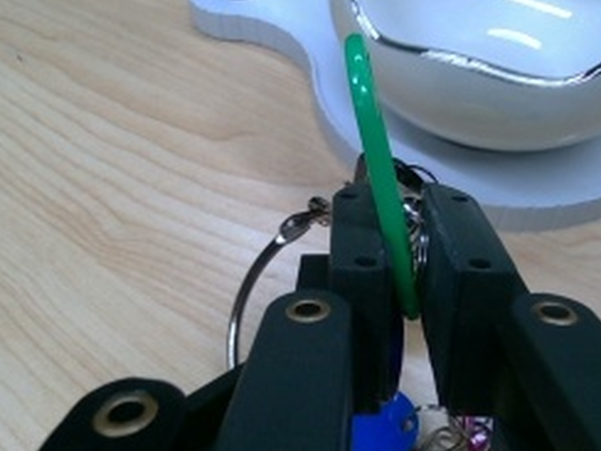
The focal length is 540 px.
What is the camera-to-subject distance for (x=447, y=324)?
0.08m

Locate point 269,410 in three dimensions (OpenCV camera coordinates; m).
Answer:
(-0.003, 0.019, 0.055)

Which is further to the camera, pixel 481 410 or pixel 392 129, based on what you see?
pixel 392 129

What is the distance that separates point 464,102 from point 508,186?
0.05 m

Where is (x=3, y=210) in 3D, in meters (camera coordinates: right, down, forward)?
(-0.119, -0.006, 0.230)

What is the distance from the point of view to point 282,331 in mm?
68

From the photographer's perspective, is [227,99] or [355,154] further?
[227,99]

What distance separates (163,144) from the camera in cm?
24.5

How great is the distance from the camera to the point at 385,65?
16.9cm

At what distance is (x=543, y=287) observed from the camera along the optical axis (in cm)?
18.6

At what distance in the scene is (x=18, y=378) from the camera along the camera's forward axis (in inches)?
7.31

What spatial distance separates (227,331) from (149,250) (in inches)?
1.91

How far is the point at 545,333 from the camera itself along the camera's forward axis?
65 mm

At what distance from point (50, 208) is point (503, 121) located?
0.588 feet

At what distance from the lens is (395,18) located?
0.709 feet

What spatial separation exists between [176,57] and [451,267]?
24.1cm

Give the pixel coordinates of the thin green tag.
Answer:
(370, 124)

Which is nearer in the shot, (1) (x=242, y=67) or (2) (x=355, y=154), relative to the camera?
(2) (x=355, y=154)
